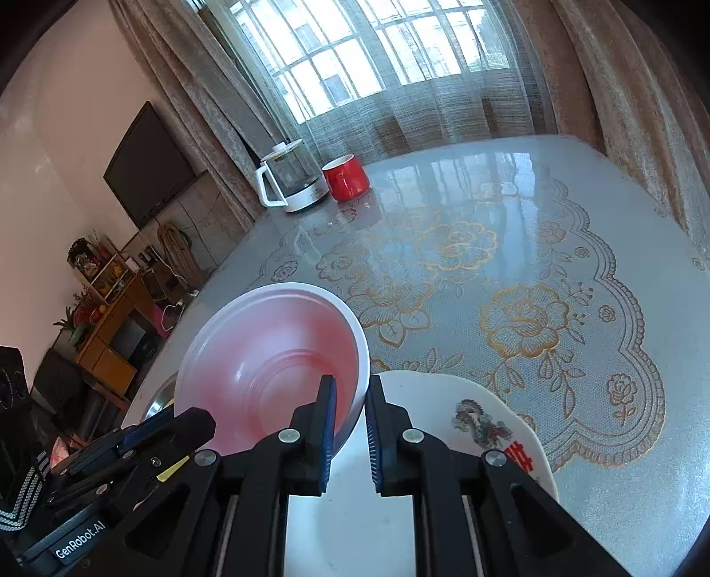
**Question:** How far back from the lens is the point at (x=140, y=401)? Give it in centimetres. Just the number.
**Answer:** 40.1

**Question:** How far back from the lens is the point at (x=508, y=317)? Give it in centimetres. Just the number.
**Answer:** 22.6

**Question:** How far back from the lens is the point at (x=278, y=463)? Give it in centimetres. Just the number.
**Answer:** 6.5

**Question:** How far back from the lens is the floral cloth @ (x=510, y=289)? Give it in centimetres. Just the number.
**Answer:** 24.5

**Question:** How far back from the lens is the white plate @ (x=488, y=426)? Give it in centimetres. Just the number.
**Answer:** 13.1

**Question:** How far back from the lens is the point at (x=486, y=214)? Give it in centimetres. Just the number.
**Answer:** 34.5

